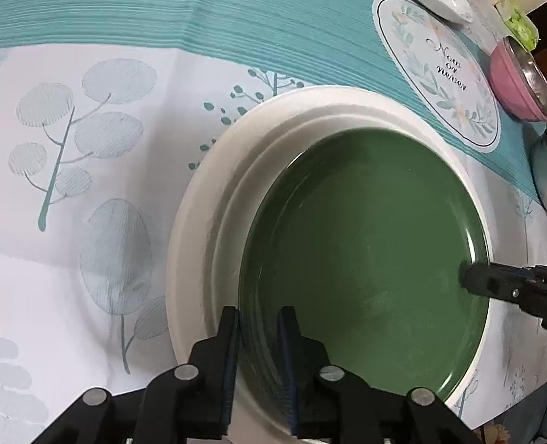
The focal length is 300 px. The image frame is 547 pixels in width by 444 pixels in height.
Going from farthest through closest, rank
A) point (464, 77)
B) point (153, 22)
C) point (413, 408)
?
point (464, 77) → point (153, 22) → point (413, 408)

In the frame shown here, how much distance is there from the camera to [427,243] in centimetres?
16.1

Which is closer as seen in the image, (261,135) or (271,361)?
(271,361)

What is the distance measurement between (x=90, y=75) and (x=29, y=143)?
5.1 centimetres

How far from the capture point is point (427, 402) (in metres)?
0.061

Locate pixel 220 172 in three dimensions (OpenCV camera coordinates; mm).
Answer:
(-22, -21, 126)

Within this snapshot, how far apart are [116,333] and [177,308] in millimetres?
37

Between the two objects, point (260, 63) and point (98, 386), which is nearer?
point (98, 386)

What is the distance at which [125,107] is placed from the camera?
0.439 ft

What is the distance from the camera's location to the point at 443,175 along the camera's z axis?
16.7 cm

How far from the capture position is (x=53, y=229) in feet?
0.368

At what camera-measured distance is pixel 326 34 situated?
7.54 inches

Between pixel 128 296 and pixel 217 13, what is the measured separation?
0.182 m

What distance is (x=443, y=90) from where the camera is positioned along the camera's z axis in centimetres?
23.3

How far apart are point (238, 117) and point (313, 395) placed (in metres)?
0.136

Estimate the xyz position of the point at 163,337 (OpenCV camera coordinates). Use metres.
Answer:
(-0.049, 0.052, 0.122)

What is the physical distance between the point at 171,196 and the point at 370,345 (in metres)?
0.125

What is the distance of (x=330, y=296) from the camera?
13.6 cm

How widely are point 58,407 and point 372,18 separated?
1.187 ft

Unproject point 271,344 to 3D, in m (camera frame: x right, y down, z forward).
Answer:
(0.000, 0.050, 0.115)

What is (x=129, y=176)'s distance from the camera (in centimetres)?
12.9

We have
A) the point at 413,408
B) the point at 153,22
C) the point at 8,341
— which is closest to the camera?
the point at 413,408

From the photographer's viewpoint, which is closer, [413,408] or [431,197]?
[413,408]
